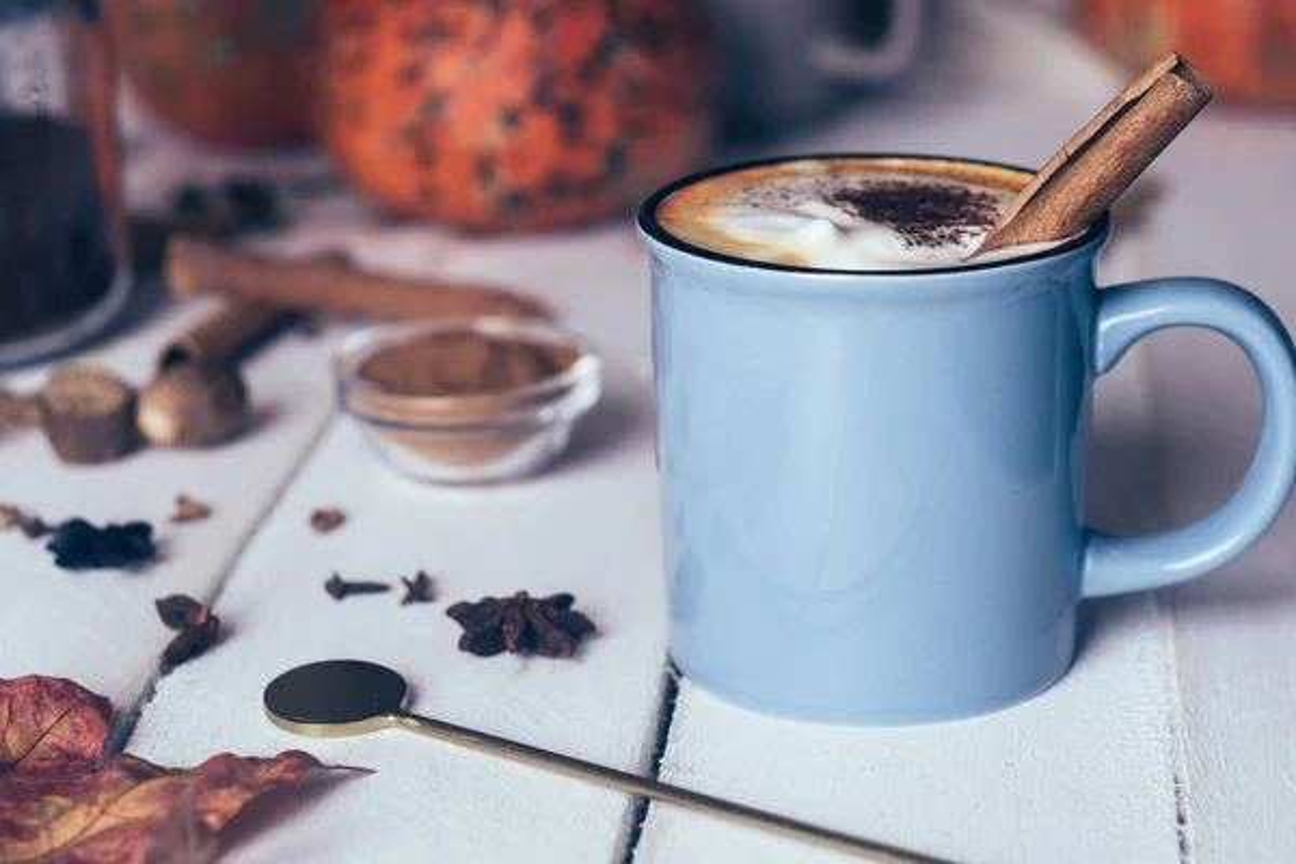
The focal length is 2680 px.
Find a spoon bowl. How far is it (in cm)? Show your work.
Location: (335, 698)
Edge pixels: (266, 703), (407, 694)
Apparent size = sqrt((407 - 266)**2 + (703 - 694)**2) = 141 px
True size ~ 2.6 cm
Distance = focal length * true size / apparent size = 2680 * 2.6 / 141 = 49.4 cm
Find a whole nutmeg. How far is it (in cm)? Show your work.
Location: (193, 407)
Edge pixels: (137, 415), (247, 396)
Apparent size = sqrt((247 - 137)**2 + (415 - 396)**2) = 112 px
True size ~ 2.5 cm
Distance = focal length * true size / apparent size = 2680 * 2.5 / 112 = 59.8 cm
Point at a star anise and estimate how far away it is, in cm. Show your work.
Location: (521, 625)
Edge pixels: (446, 612), (592, 627)
Apparent size = sqrt((592 - 446)**2 + (627 - 612)**2) = 147 px
True size ~ 2.8 cm
Distance = focal length * true size / apparent size = 2680 * 2.8 / 147 = 51.0 cm
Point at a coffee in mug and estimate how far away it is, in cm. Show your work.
Location: (847, 210)
Edge pixels: (657, 214), (1050, 245)
Apparent size = sqrt((1050 - 657)**2 + (245 - 214)**2) = 394 px
True size ~ 7.0 cm
Distance = focal length * true size / apparent size = 2680 * 7.0 / 394 = 47.6 cm
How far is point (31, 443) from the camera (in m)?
0.610
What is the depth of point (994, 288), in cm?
44.6
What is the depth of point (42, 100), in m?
0.655
